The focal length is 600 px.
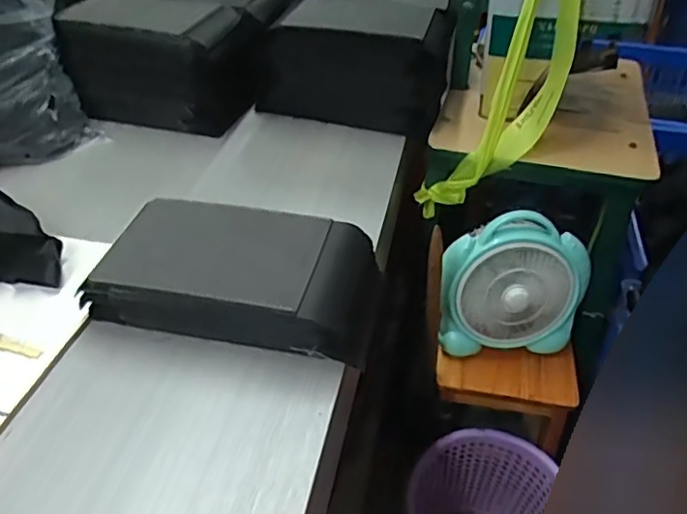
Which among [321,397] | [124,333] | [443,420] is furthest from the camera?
[443,420]

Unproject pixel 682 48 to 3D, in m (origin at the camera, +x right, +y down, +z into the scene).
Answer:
(1.139, -0.700, 2.012)

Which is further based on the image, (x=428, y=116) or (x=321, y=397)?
(x=428, y=116)

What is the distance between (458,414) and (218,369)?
1.885 ft

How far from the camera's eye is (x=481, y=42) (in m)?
1.127

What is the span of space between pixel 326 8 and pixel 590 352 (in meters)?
0.753

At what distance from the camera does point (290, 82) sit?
0.934 m

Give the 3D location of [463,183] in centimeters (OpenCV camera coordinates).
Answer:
(18.3, -11.2, 91.0)

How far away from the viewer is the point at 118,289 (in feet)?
1.944

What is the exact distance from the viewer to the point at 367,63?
84.8cm

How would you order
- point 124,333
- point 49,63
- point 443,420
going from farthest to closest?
point 443,420
point 49,63
point 124,333

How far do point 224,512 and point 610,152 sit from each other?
2.460ft

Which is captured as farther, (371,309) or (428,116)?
(428,116)

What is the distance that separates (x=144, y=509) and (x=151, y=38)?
0.657 metres

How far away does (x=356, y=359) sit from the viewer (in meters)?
0.588

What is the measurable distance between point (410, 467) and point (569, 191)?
21.51 inches

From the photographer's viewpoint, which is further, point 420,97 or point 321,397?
point 420,97

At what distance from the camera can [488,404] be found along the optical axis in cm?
97.4

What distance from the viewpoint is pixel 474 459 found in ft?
3.456

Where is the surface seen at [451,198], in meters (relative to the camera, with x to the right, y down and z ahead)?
(0.169, -0.092, 0.940)

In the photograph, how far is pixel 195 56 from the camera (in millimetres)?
881

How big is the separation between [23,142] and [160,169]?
19.7 cm

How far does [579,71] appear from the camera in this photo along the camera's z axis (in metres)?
1.000
